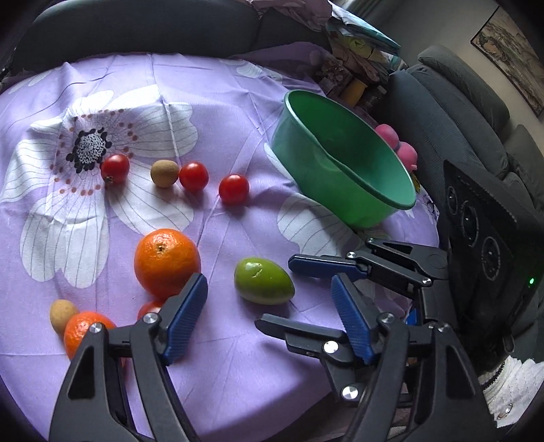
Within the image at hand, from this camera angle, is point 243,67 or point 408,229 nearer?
point 408,229

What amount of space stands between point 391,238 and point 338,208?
0.507 ft

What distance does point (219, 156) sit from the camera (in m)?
0.20

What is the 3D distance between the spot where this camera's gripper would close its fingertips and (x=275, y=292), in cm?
1.2

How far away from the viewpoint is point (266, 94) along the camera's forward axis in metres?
0.35

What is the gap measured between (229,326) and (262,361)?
3.3 centimetres

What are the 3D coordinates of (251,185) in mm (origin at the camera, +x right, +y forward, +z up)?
(-21, 196, 36)

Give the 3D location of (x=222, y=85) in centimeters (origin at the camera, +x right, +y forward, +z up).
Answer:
(-9.0, 30.4, 24.2)

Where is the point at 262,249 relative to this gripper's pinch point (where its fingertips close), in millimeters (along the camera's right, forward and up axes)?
(-8, 38, 13)

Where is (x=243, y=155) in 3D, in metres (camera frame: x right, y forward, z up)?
(-0.031, 0.205, 0.070)

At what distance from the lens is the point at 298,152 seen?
184mm

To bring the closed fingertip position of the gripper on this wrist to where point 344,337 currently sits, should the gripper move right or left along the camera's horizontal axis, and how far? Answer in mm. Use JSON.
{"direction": "right", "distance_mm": 37}

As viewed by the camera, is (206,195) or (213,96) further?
(213,96)

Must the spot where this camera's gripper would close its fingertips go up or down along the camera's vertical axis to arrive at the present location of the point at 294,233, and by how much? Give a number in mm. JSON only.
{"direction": "up", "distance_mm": 26}

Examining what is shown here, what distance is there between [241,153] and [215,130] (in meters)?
0.04

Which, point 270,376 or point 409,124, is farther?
point 409,124

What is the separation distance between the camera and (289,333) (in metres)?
0.10

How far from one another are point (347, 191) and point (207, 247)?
0.409 feet

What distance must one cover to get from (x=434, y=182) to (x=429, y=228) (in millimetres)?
240

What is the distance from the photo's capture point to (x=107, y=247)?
0.392ft

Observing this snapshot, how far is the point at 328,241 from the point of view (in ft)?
0.57

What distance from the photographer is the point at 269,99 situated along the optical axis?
31.4cm

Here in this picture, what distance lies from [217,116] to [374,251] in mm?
216

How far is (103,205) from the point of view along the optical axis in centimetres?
13.2

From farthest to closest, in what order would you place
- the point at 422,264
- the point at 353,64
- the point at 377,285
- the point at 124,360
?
the point at 353,64, the point at 377,285, the point at 422,264, the point at 124,360

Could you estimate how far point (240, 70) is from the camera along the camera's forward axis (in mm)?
379

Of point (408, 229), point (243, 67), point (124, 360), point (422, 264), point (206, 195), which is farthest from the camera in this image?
point (243, 67)
